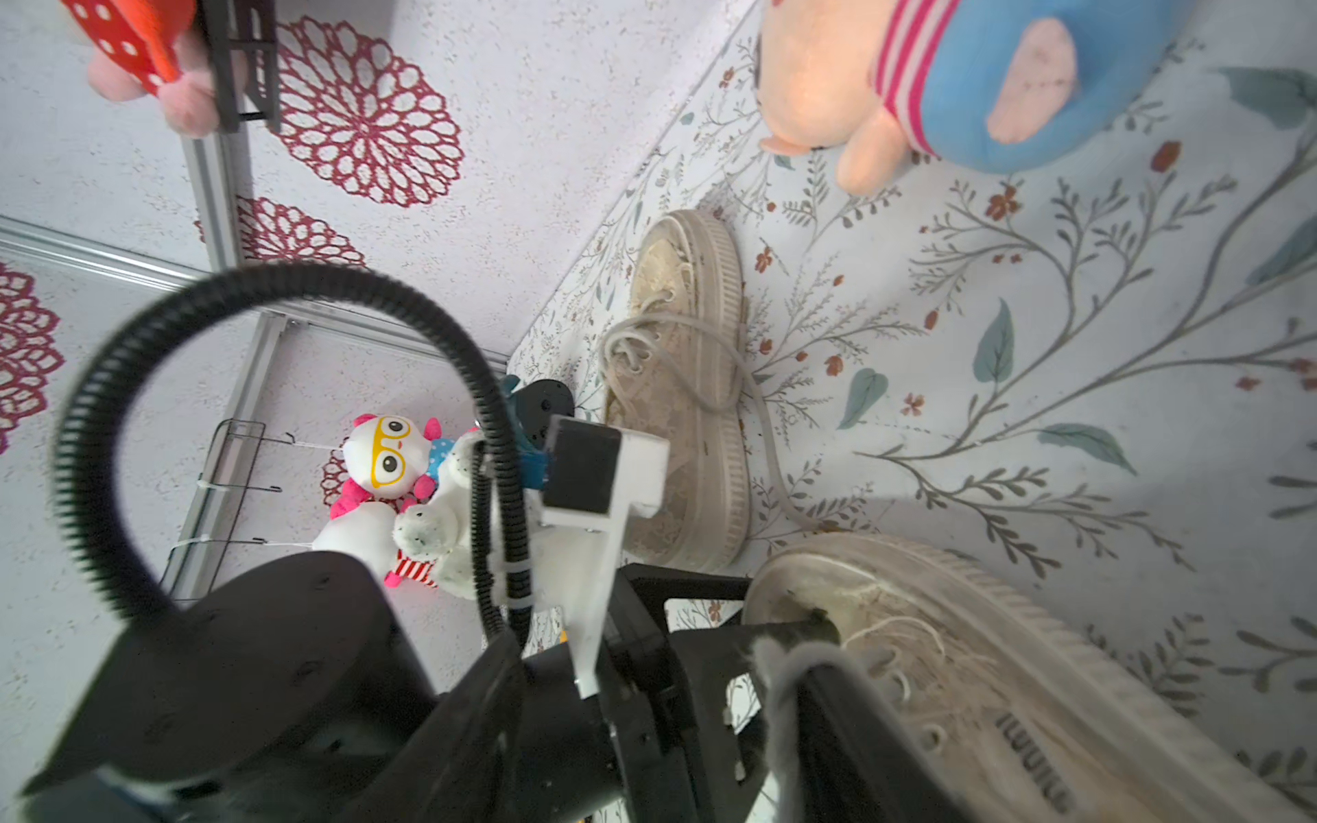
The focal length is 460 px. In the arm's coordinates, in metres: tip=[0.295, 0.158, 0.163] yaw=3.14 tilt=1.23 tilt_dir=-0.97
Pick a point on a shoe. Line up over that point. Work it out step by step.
Shoe: at (1053, 741)
Spot straight below the gripper: (655, 665)
Error right in the image: about 0.022 m
Error up in the image: about -0.019 m
Image right, in the arm's axes = (cos(yaw), sin(yaw)) = (cos(3.14), sin(3.14)) = (-1.000, 0.002)
Image up, in the arm's axes = (-sin(yaw), cos(yaw)) = (-0.002, -1.000)
Move = error right * image right + error up * image up = 0.022 * (-1.000, 0.002) + (-0.019) * (-0.002, -1.000) = (-0.022, 0.019) m
Target = tip + move = (0.295, 0.158) + (-0.022, 0.019) = (0.273, 0.177) m
Length of the move = sqrt((-0.022)^2 + 0.019^2) = 0.029 m
Lined up before the move (within 0.02 m)? 0.029 >= 0.02, so no
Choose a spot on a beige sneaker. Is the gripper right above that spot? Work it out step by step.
Beige sneaker: at (669, 372)
Spot straight below the gripper: (655, 665)
Error right in the image: about -0.117 m (measured in the arm's xy plane; from this camera angle, the point appears right of the landing spot)
Error up in the image: about 0.140 m
Image right, in the arm's axes = (cos(yaw), sin(yaw)) = (cos(3.14), sin(3.14)) = (-1.000, 0.002)
Image up, in the arm's axes = (-sin(yaw), cos(yaw)) = (-0.002, -1.000)
Move = error right * image right + error up * image up = -0.117 * (-1.000, 0.002) + 0.140 * (-0.002, -1.000) = (0.117, -0.140) m
Target = tip + move = (0.295, 0.158) + (0.117, -0.140) = (0.412, 0.018) m
Length of the move = sqrt(0.117^2 + (-0.140)^2) = 0.182 m
Lined up (within 0.02 m)? 0.182 >= 0.02, so no
